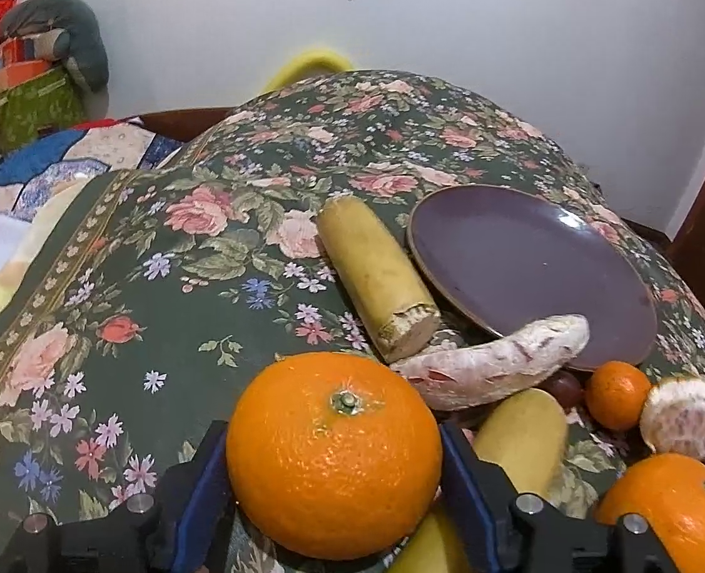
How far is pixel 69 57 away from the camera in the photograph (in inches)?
38.20

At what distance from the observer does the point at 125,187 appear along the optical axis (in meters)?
0.286

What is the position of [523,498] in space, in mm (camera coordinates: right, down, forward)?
(39, 46, 70)

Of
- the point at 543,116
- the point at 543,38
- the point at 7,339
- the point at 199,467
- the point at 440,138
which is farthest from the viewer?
the point at 543,116

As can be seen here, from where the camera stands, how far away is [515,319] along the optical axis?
0.213m

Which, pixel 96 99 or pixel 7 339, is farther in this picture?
pixel 96 99

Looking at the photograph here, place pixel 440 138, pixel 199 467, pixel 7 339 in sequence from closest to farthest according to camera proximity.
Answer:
pixel 199 467 → pixel 7 339 → pixel 440 138

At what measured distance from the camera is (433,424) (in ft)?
0.328

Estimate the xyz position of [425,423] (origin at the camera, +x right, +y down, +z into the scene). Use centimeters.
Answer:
(2.0, 3.6, 9.7)

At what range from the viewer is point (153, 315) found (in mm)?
166

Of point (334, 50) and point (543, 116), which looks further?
point (543, 116)

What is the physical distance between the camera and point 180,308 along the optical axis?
17.1 centimetres

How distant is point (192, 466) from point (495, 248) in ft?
0.815

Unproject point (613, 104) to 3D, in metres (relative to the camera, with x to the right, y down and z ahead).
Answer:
(1.205, -0.880, 1.335)

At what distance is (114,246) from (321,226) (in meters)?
0.142

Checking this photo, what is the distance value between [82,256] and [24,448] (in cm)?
17.0

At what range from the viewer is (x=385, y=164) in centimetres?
40.9

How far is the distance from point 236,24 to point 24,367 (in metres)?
1.460

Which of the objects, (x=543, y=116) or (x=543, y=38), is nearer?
(x=543, y=38)

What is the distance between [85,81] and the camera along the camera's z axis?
1086 millimetres

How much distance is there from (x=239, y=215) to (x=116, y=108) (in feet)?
5.157

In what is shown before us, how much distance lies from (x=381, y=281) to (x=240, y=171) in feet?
0.622

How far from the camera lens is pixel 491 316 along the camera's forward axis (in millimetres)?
209
